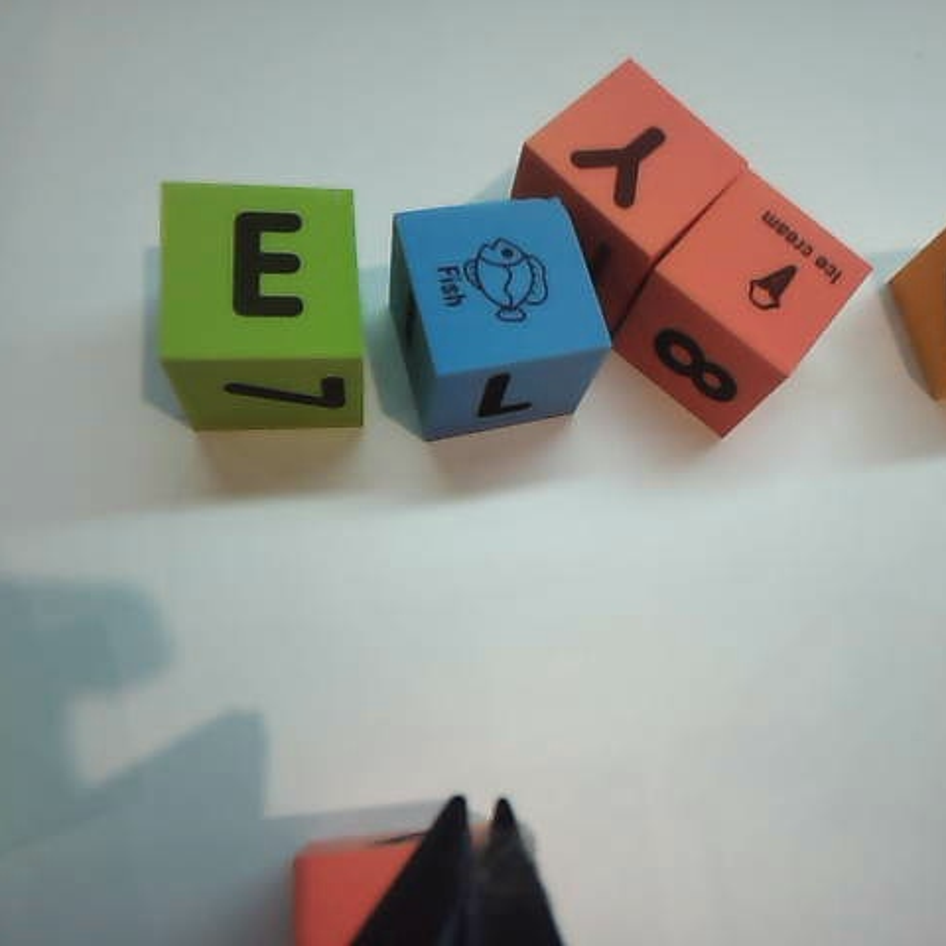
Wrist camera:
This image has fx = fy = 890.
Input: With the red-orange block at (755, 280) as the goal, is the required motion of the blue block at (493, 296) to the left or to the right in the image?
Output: Right
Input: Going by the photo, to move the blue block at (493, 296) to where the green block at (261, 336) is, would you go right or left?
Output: Left
